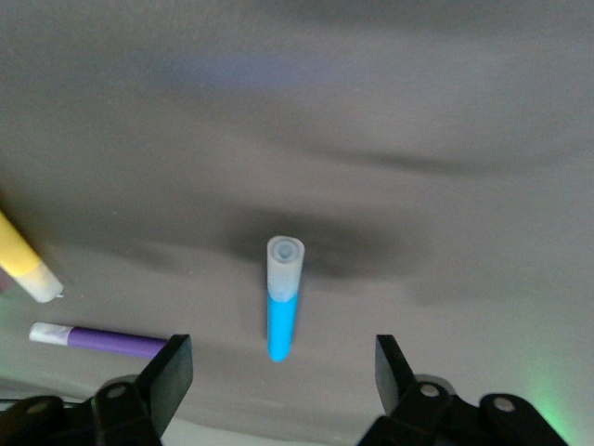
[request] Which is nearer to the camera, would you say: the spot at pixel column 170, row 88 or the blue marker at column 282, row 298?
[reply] spot at pixel column 170, row 88
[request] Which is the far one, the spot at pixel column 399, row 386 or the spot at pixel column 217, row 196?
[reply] spot at pixel column 217, row 196
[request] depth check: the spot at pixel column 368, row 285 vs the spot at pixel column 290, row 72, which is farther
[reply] spot at pixel column 368, row 285
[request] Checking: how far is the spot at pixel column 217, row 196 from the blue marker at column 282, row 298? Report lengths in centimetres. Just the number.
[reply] 6.7
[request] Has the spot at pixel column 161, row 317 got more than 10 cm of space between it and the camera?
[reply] yes
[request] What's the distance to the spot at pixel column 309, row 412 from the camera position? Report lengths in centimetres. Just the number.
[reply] 43.7
